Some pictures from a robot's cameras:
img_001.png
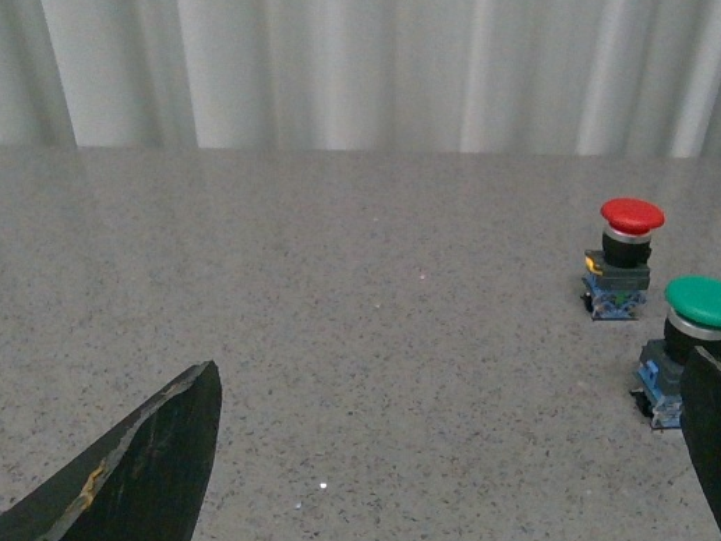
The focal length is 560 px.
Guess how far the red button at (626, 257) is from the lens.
34.3 cm.

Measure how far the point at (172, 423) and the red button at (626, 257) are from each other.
32.8 cm.

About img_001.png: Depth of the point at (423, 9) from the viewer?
60.7 cm.

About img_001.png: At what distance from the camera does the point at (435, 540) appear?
23.6 cm.

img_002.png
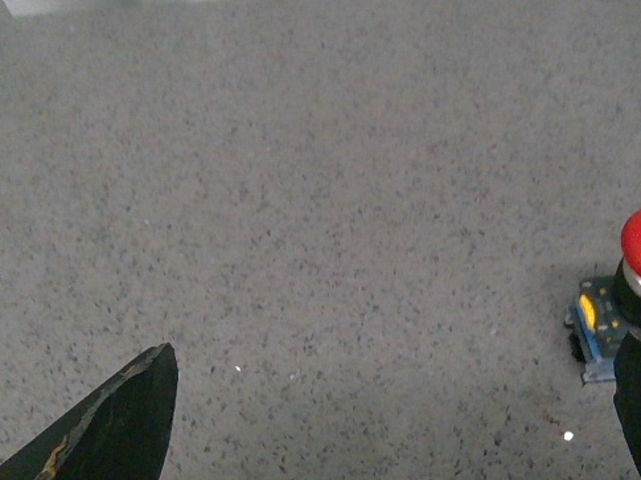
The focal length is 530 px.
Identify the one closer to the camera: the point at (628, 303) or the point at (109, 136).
The point at (628, 303).

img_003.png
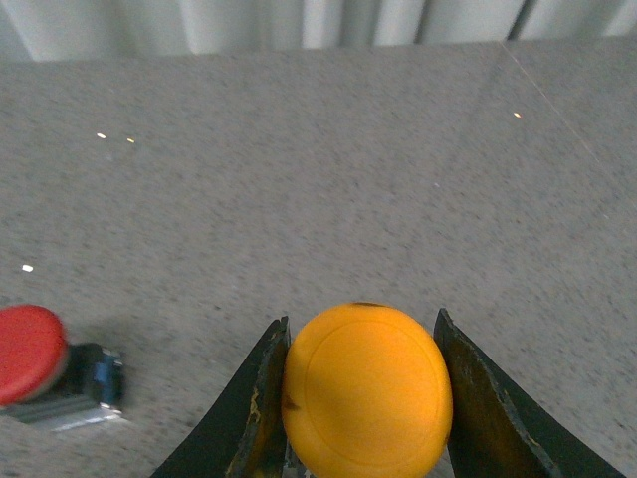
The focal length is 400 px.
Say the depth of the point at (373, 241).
27.8 cm.

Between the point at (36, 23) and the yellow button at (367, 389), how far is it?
43.1 cm.

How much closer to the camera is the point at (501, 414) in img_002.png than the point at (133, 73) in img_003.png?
16.9 cm.

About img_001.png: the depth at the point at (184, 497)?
8.8 cm.

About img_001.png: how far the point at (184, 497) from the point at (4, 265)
44.2 cm.

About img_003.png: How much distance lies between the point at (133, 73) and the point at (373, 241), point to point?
28.5 cm.

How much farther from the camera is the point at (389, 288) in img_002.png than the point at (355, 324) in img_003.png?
16.3 cm.

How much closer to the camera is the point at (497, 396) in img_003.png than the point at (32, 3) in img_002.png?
37.9 cm.

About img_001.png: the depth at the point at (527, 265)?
43.3 cm.

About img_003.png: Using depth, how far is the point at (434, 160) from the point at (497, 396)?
28.9 cm.

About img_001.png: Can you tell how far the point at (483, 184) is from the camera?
58.2 cm.

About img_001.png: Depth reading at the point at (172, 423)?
8.2 cm.

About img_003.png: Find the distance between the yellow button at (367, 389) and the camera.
7.8 cm.

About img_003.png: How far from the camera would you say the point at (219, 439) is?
6.3 cm.

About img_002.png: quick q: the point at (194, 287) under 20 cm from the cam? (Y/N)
N.

